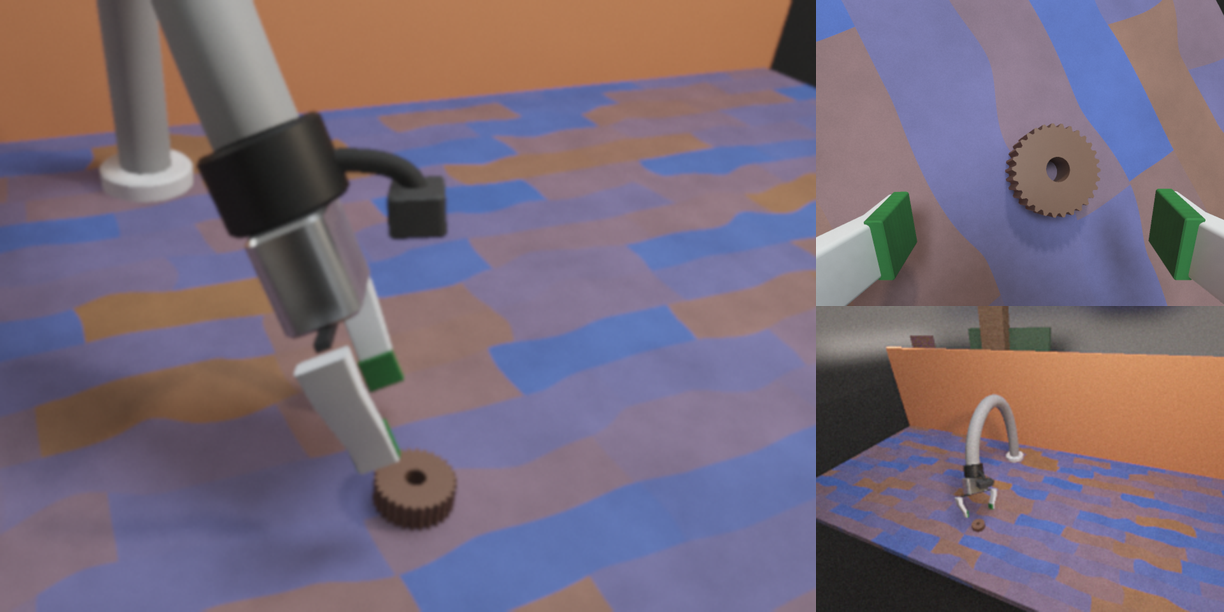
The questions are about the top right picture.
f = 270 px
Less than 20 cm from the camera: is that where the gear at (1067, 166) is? Yes
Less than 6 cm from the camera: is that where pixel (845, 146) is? No
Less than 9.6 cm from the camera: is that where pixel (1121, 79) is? No
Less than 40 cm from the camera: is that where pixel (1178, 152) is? Yes
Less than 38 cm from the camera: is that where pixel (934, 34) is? Yes
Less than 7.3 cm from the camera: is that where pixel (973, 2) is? No
